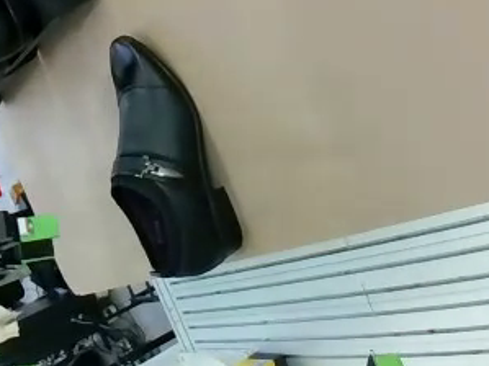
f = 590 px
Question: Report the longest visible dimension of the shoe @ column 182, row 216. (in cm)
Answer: 27.2 cm

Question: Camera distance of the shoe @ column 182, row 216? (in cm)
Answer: 59.5 cm

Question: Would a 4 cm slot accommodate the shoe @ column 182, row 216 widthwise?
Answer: No

